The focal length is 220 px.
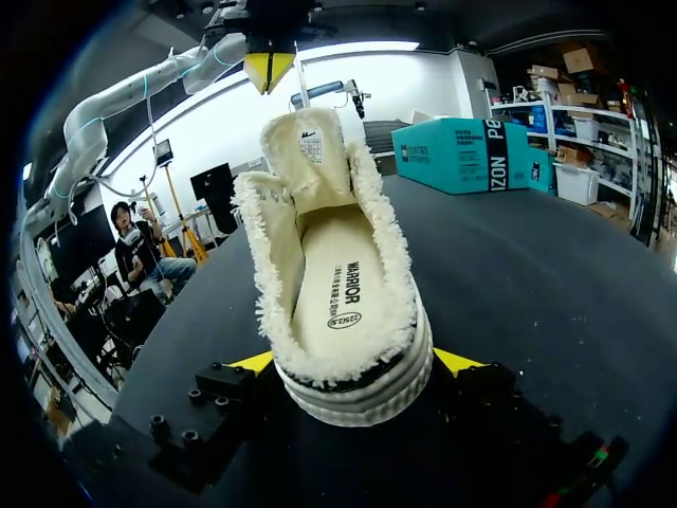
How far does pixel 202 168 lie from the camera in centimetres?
275.7

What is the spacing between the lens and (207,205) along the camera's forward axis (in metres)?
2.40

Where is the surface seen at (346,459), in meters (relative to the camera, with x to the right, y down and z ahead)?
(-0.003, 0.079, 0.067)

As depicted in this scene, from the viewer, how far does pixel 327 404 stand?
6.5cm

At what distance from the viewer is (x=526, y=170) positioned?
34.1 cm

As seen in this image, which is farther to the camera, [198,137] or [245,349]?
[198,137]

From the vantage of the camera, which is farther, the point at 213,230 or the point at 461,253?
the point at 213,230

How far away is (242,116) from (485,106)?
12.575 ft

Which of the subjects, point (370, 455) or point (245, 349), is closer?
point (370, 455)

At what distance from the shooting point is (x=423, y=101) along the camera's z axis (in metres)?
2.55

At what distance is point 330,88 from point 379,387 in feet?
6.30

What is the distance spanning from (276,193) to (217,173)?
3198mm

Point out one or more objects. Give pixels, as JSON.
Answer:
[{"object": "tongue", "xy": [306, 137]}]

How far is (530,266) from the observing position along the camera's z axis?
5.86 inches

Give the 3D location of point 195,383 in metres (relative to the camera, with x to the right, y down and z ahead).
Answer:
(-0.108, 0.078, 0.109)

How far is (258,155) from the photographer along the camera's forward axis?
287.2cm

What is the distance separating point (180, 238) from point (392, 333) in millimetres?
3657

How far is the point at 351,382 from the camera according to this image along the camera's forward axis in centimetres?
6.2
